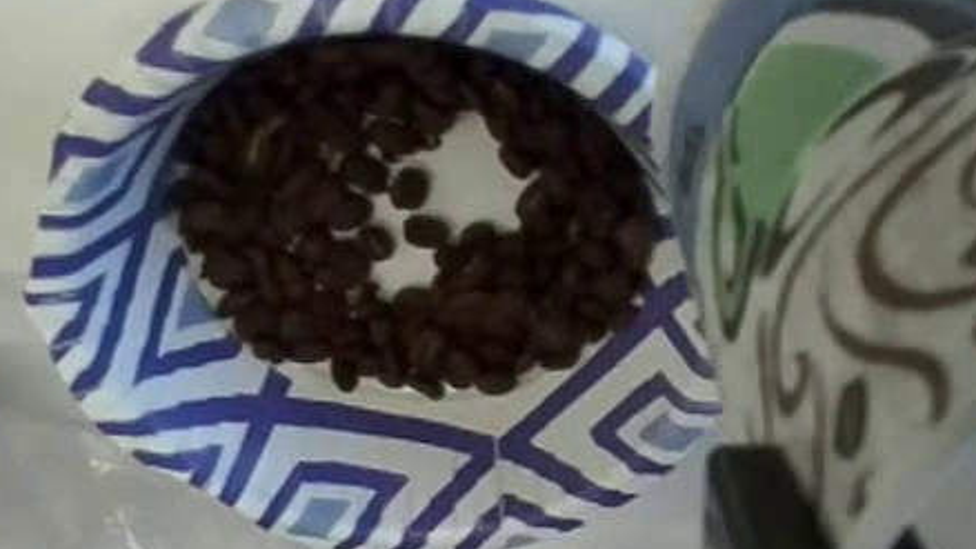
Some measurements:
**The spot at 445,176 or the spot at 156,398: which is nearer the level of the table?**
The spot at 445,176

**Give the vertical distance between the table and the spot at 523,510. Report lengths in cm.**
3.2 cm

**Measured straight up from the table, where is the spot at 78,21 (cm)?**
0.0 cm

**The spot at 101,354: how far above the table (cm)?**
3.4 cm

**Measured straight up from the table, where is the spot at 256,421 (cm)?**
1.9 cm

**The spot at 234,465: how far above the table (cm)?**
3.0 cm

